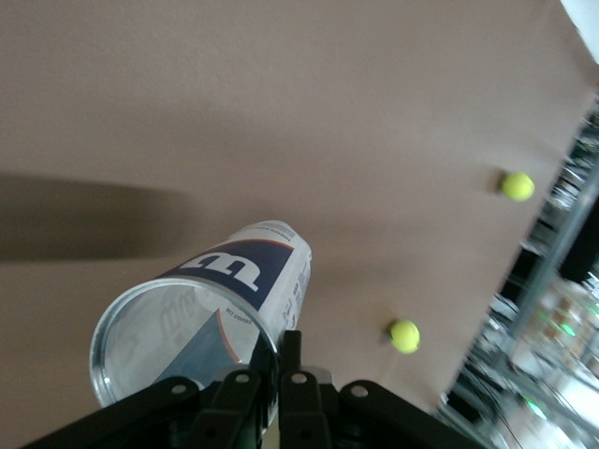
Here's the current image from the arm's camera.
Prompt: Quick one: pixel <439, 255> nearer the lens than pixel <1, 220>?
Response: no

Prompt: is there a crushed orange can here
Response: no

